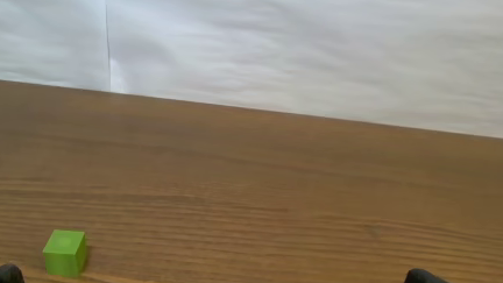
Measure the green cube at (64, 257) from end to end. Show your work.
Actual size ≈ 3.6 cm
Edges: (63, 275), (66, 231)
Apparent size = √((66 − 63)² + (275 − 231)²) = 44 px
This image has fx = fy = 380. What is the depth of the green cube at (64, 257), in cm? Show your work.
Depth = focal length × actual size ÷ apparent size = 380 × 3.6 ÷ 44 = 31.1 cm
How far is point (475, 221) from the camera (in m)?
0.423
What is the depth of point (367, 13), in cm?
53.5
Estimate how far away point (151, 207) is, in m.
0.399
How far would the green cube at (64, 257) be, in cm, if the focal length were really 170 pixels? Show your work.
Depth = focal length × actual size ÷ apparent size = 170 × 3.6 ÷ 44 = 13.9 cm
